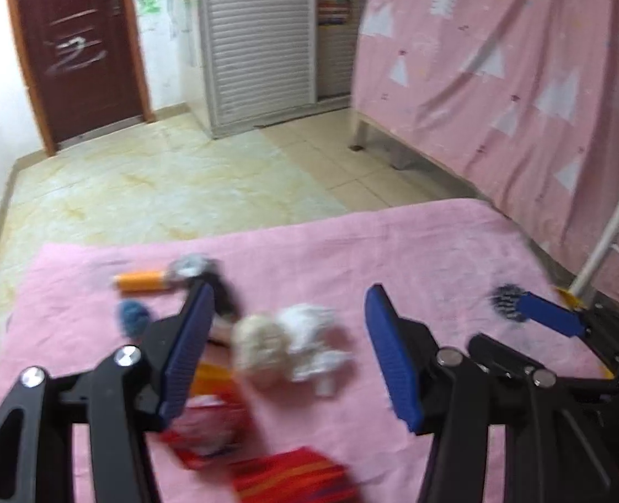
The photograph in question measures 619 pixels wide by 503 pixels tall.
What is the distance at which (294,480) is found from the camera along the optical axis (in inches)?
6.91

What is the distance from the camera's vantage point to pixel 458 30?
1122 mm

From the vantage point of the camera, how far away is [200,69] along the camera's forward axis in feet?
5.661

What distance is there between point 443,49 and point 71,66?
2.308 m

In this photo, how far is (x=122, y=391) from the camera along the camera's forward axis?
6.4 centimetres

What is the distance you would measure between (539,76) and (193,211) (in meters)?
1.630

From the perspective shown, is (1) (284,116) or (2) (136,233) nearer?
(2) (136,233)

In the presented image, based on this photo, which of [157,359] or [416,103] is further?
[416,103]

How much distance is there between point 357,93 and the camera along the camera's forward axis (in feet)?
5.620

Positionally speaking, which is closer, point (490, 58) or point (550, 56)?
point (550, 56)

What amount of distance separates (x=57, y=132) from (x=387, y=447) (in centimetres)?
270.6

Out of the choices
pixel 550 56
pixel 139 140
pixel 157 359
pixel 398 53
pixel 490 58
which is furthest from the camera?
pixel 139 140

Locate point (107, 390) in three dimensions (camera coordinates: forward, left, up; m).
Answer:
(0.063, 0.045, -0.033)

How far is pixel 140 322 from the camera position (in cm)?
24.8

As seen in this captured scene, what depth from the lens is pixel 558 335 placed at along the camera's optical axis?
0.268 metres

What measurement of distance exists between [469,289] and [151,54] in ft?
8.167

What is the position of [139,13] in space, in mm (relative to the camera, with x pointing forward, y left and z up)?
(1660, 1136, 1577)

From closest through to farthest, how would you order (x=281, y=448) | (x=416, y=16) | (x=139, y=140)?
(x=281, y=448), (x=416, y=16), (x=139, y=140)

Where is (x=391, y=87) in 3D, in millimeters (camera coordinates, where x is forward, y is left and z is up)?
(1514, -419, 801)

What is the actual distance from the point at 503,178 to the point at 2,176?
280.3 cm

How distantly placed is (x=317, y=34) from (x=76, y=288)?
2254 mm

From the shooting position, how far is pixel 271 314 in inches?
11.50

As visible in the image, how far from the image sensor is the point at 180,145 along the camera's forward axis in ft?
6.479
